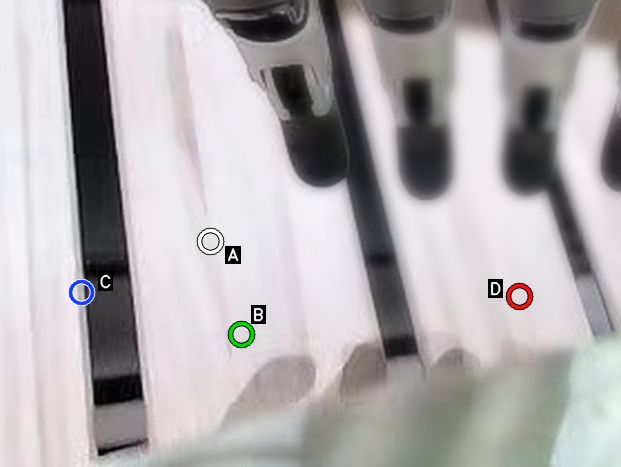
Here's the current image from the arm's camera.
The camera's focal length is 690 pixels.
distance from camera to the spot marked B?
Around 18 centimetres.
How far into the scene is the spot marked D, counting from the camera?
Around 20 centimetres.
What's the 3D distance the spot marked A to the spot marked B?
Around 3 centimetres.
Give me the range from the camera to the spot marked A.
Around 20 centimetres.
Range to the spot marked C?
Around 19 centimetres.
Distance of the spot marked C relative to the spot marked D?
Around 12 centimetres.
